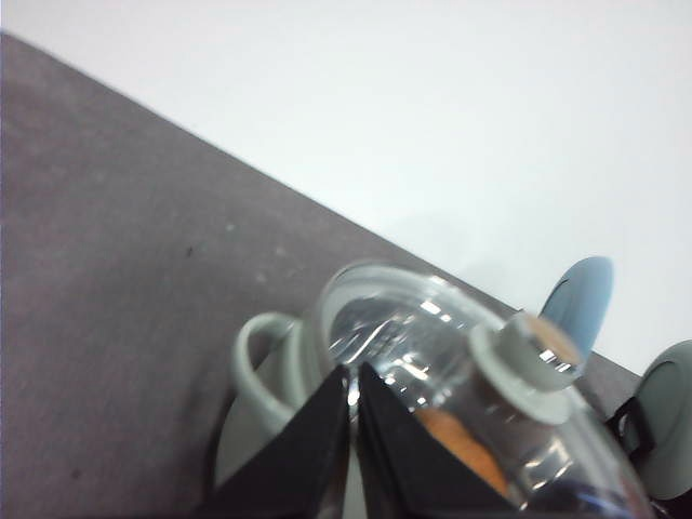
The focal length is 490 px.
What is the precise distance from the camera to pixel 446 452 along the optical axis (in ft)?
0.276

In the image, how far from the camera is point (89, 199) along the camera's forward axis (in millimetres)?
472

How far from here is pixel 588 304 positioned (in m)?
0.537

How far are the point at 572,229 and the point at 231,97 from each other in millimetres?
593

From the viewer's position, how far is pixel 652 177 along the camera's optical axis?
0.809 m

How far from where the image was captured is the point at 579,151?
0.774 metres

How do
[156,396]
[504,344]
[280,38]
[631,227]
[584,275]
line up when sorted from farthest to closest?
1. [631,227]
2. [280,38]
3. [584,275]
4. [156,396]
5. [504,344]

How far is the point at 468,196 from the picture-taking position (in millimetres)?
798

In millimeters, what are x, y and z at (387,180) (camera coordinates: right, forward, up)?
(44, 773, 124)

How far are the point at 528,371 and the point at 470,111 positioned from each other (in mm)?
541

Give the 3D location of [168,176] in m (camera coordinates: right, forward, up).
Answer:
(-0.229, 0.588, 0.098)

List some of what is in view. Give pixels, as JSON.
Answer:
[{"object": "domed glass lid", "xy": [433, 357]}, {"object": "orange-brown potato", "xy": [466, 450]}]

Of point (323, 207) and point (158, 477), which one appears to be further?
point (323, 207)

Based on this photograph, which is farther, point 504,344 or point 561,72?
point 561,72

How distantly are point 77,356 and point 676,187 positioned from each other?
886 mm

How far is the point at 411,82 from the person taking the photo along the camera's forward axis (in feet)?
2.296

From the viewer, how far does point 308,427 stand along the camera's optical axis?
0.303ft

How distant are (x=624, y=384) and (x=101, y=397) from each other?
93.9 cm
